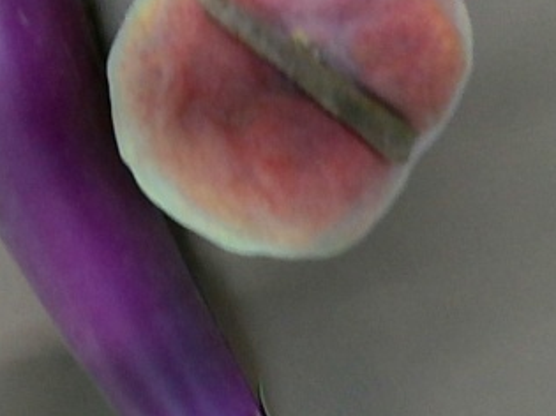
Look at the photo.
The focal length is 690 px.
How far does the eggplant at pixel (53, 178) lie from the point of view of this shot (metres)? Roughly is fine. 0.16 metres
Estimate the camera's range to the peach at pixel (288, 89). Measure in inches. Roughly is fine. 5 inches
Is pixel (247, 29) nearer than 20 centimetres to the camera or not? yes
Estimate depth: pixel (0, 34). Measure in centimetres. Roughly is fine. 15 centimetres
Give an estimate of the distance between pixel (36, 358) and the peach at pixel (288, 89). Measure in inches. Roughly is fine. 5 inches
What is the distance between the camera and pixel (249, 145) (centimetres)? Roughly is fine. 14 centimetres
